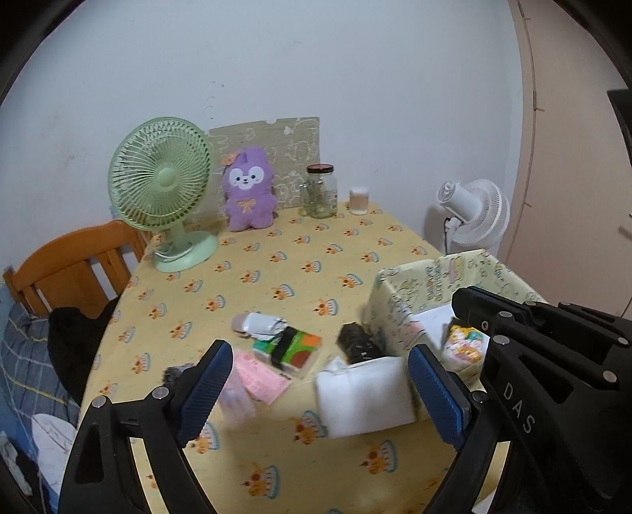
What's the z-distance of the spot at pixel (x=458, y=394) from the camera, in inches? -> 2.6
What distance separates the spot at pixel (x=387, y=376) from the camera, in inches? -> 8.5
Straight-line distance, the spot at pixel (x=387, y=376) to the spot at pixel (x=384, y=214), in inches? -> 21.3
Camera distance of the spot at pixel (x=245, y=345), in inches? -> 12.4
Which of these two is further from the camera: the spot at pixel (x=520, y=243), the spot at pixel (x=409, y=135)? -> spot at pixel (x=520, y=243)
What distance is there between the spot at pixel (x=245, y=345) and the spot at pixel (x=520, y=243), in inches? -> 53.0
